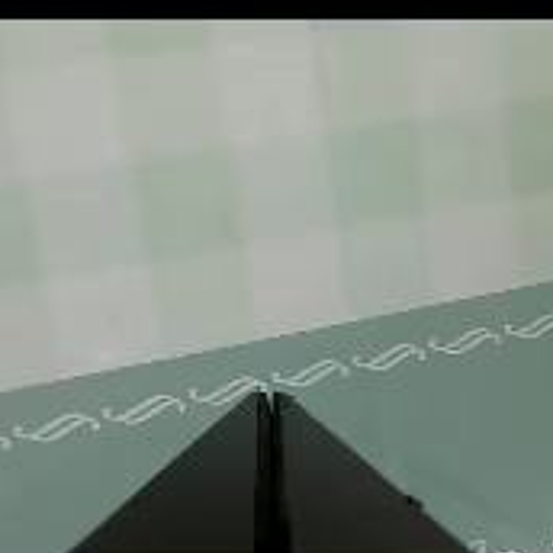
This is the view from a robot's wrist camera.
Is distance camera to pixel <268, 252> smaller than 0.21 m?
no
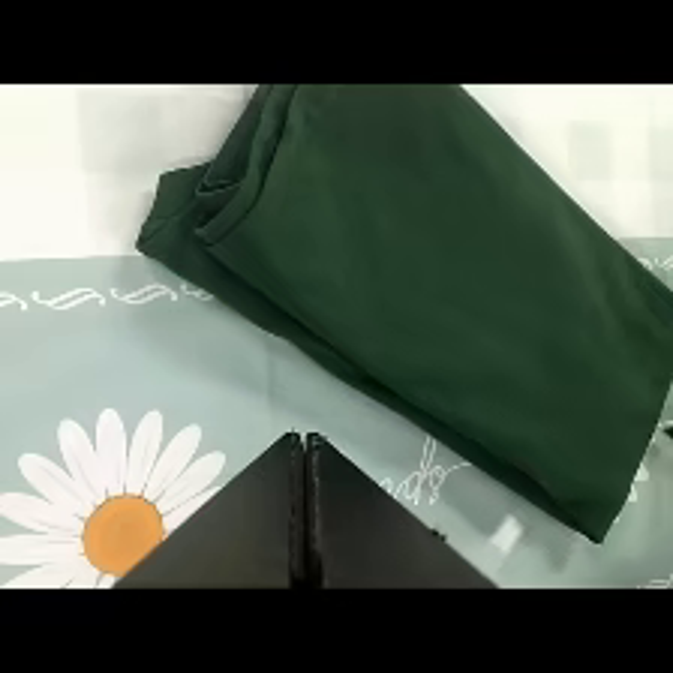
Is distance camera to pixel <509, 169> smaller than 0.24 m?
no
